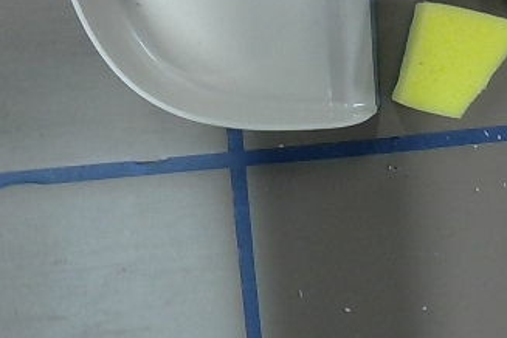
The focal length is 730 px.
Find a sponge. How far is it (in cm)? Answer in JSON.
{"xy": [456, 44], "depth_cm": 40.7}
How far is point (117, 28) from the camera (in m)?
0.425
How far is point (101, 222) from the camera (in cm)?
45.6
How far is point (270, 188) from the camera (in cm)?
45.3
